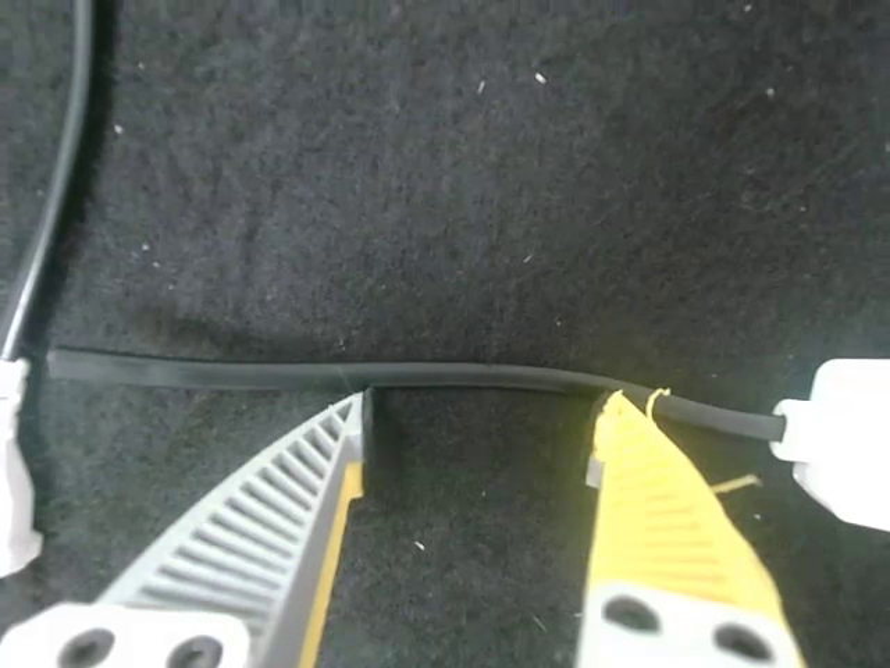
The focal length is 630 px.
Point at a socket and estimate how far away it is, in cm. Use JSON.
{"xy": [851, 443], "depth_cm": 11.1}
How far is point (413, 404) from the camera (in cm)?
12.2
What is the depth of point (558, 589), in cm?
13.2
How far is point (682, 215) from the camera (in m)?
0.118
